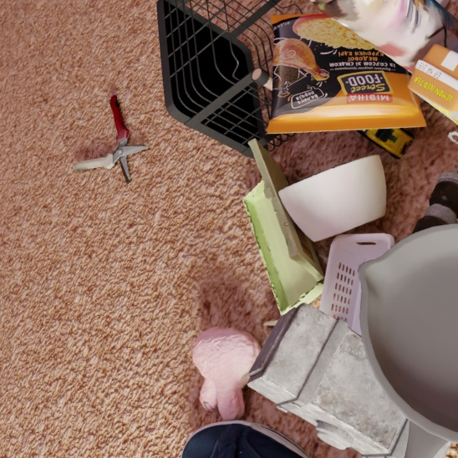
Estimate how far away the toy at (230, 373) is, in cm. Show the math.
Edge pixels: (226, 328), (226, 420)
Physical size ≈ 10.8 cm
Size in pixels = 420 − 328 = 92 px
Focal length ≈ 770 px
Distance from the camera = focal length × physical size / size in pixels = 770 × 10.8 / 92 = 90.4 cm
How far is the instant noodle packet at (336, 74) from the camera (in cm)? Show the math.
Edge pixels: (267, 123), (426, 123)
Physical size ≈ 17.6 cm
Size in pixels = 426 − 267 = 159 px
Distance from the camera = focal length × physical size / size in pixels = 770 × 17.6 / 159 = 85.2 cm
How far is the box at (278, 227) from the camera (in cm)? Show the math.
Edge pixels: (252, 138), (304, 303)
Physical size ≈ 20.3 cm
Size in pixels = √((304 − 252)² + (303 − 138)²) = 173 px
Distance from the camera = focal length × physical size / size in pixels = 770 × 20.3 / 173 = 90.4 cm
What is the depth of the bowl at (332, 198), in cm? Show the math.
Edge pixels: (291, 218), (385, 180)
Physical size ≈ 11.0 cm
Size in pixels = √((385 − 291)² + (218 − 180)²) = 101 px
Distance from the camera = focal length × physical size / size in pixels = 770 × 11.0 / 101 = 83.9 cm
